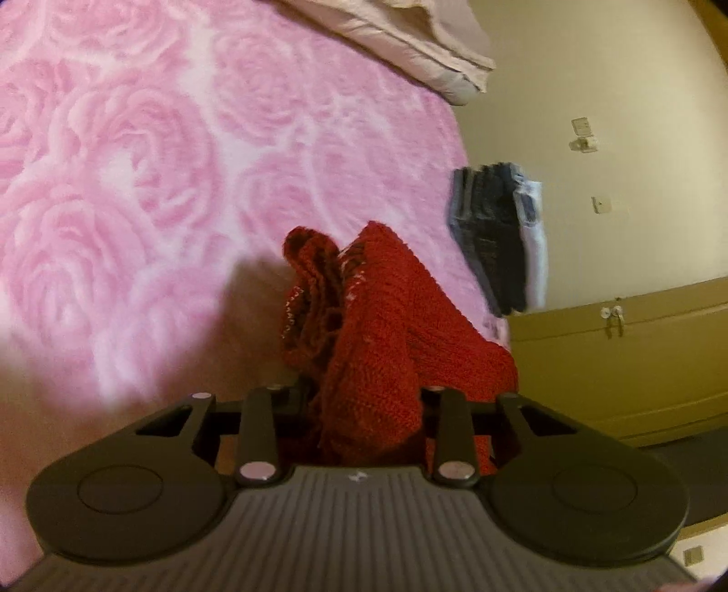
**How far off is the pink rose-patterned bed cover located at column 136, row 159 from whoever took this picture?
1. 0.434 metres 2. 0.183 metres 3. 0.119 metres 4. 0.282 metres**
2

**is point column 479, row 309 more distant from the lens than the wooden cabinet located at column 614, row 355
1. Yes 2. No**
2

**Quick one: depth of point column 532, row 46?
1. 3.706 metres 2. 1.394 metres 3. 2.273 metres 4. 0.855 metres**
2

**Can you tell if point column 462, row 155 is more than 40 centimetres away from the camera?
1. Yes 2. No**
1

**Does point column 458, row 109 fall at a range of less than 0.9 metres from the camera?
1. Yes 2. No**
2

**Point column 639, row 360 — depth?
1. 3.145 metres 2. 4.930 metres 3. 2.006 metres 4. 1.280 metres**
4

